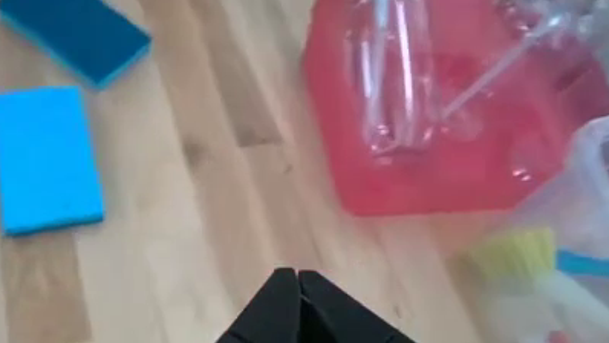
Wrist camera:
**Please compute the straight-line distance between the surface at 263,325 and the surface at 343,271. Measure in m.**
0.295 m

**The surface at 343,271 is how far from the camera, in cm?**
36.4 cm

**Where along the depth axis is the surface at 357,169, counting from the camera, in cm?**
37.0 cm

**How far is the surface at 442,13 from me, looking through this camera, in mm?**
423 mm

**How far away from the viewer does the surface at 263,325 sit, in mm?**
76 mm

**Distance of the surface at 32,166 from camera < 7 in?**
No

